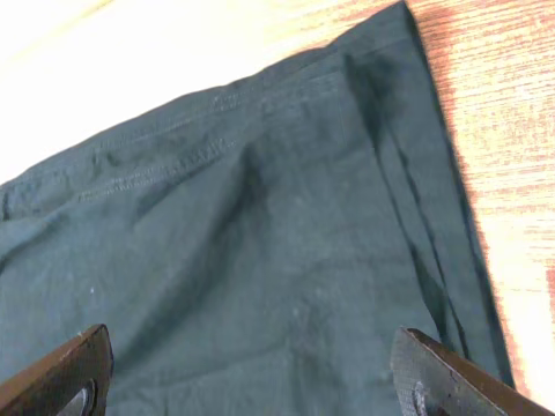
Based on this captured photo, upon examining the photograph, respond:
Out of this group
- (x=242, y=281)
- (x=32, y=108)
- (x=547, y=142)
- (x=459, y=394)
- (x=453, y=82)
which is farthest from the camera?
(x=32, y=108)

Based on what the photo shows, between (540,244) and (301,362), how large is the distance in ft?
0.488

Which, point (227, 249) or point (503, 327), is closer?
point (503, 327)

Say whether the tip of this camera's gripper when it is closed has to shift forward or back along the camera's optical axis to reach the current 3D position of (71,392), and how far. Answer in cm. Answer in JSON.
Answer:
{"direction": "back", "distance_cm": 2.3}

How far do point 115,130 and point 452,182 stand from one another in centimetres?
27.8

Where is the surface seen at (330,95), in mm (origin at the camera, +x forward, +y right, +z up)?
(241, 33, 72)

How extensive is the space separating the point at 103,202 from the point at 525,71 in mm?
317

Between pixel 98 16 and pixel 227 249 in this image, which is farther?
pixel 98 16

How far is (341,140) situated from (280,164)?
0.044m

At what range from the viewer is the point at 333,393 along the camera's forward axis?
0.753 feet

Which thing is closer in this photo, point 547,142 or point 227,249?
point 547,142

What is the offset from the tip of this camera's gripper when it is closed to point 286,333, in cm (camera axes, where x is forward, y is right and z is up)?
(15.1, 1.0, -4.7)

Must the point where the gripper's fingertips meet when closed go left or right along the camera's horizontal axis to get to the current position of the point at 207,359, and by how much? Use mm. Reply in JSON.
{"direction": "left", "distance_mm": 47}

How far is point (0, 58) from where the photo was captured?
43.0 centimetres

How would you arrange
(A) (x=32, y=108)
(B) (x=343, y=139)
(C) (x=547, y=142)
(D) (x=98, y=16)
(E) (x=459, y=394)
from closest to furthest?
(E) (x=459, y=394)
(C) (x=547, y=142)
(B) (x=343, y=139)
(D) (x=98, y=16)
(A) (x=32, y=108)

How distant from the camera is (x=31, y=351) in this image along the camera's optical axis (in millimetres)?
359

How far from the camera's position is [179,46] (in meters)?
0.303

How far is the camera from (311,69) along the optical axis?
0.248 meters

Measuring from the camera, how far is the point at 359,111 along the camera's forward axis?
0.232 m

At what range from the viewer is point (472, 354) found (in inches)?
7.81

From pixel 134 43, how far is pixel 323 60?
0.185 meters

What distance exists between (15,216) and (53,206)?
0.217 ft

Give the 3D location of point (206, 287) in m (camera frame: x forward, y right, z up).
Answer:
(0.276, -0.053, -0.059)

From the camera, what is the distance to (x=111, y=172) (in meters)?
0.325

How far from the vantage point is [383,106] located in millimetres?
226

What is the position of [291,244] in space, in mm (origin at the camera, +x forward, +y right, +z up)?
(248, 9, -24)

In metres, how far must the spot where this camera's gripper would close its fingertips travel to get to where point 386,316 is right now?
0.143
